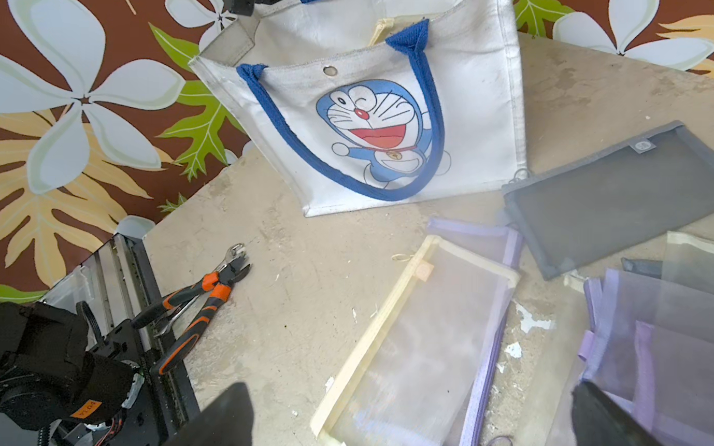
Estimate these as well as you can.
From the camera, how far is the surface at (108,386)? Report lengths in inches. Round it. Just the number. 17
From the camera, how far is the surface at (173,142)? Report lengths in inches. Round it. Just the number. 27
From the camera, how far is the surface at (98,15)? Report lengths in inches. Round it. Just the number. 21
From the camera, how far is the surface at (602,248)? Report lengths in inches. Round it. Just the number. 13
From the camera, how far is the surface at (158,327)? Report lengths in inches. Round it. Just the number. 21
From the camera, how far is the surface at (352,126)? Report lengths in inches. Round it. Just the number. 16
